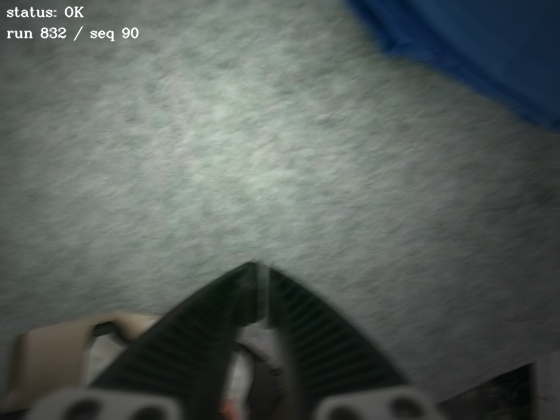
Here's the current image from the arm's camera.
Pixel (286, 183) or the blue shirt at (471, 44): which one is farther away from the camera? pixel (286, 183)
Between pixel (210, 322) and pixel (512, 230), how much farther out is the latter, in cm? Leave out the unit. 13.4
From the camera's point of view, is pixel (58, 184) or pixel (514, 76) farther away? pixel (58, 184)
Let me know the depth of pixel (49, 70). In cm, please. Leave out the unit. 20.1
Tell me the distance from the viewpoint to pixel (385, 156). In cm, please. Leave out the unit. 22.3
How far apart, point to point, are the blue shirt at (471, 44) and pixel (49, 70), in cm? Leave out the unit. 20.5
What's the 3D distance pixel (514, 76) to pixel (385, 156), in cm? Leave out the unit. 7.1
